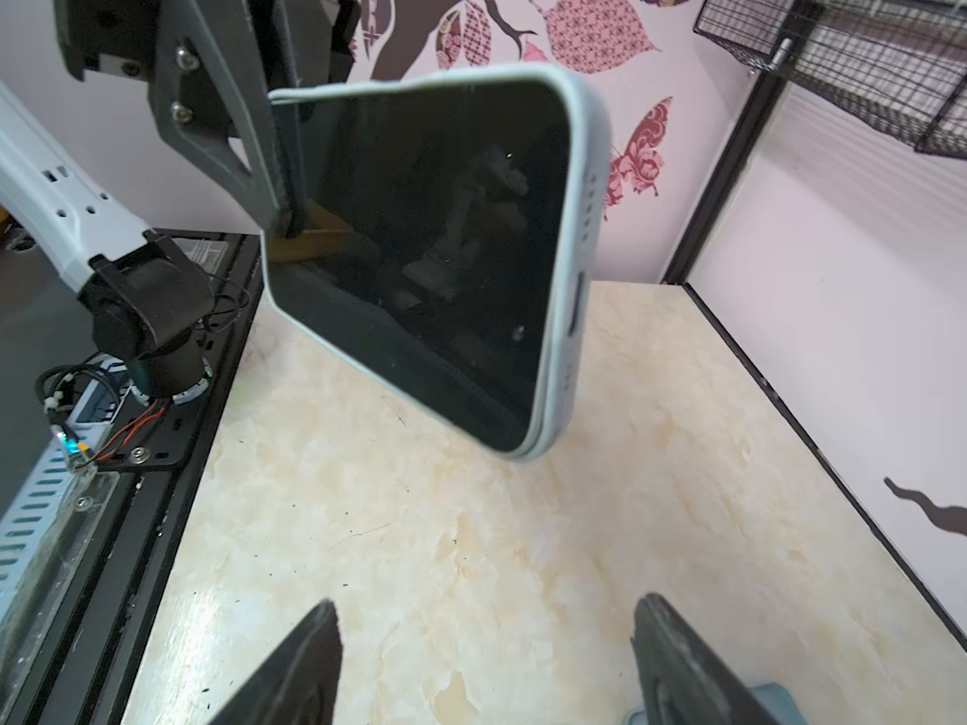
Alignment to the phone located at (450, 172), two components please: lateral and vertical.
0.9 centimeters left and 8.2 centimeters up

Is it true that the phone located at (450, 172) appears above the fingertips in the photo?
yes

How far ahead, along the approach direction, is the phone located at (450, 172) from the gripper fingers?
about 4.2 centimeters

